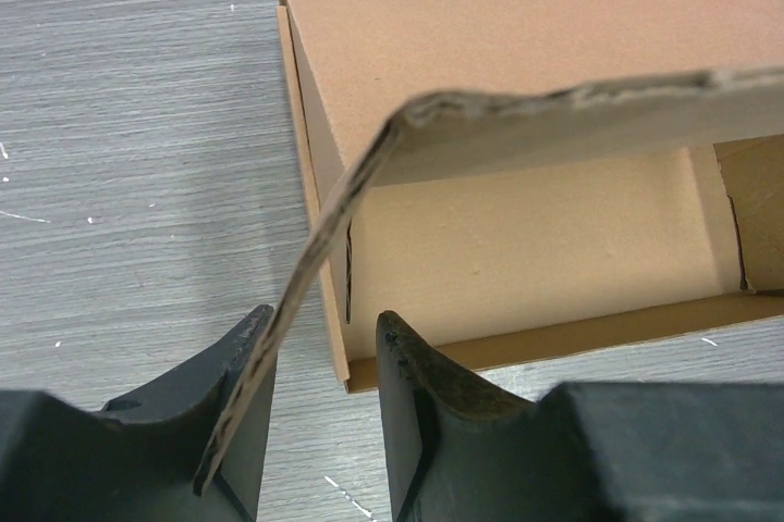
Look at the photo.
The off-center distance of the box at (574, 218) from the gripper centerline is 14.8 centimeters right.
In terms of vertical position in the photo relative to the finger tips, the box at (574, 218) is further up.
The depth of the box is 28.1 centimeters.
